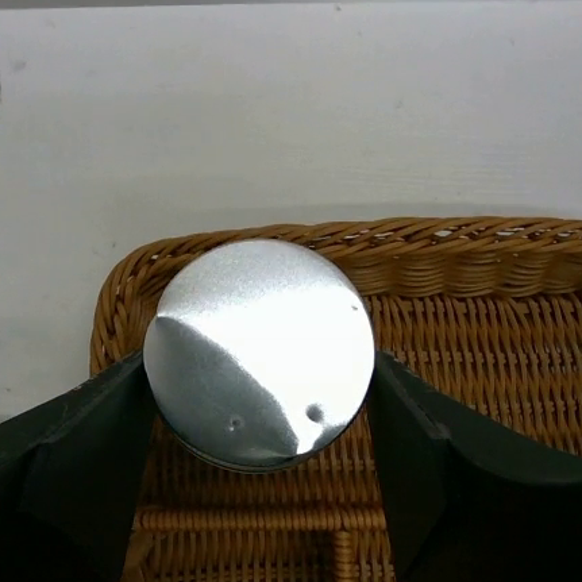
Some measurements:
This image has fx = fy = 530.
In this image, the depth of the silver-capped bottle at column 261, row 353 is roughly 0.130 meters.
The real width of the silver-capped bottle at column 261, row 353 is roughly 0.057 meters.
Relative to the camera, the brown wicker tray at column 504, row 232 sits at a depth of 0.247 meters.
